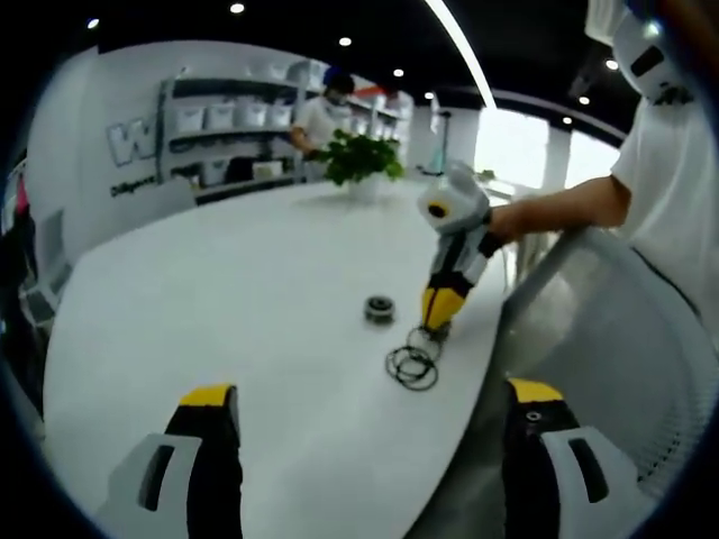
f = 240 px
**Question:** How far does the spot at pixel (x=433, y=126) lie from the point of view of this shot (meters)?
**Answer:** 1.765 m from the camera.

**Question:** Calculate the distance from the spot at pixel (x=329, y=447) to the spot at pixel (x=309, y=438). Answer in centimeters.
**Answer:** Just about 1.9 cm.

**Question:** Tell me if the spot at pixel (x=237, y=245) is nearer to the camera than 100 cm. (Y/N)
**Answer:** Y.

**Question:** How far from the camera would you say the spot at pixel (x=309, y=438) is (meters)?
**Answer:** The camera is 0.161 m from the spot at pixel (x=309, y=438).

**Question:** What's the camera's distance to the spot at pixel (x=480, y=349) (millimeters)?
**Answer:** I'd say 264 mm.

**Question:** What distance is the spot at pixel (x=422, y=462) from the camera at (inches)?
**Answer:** About 5.7 in from the camera.

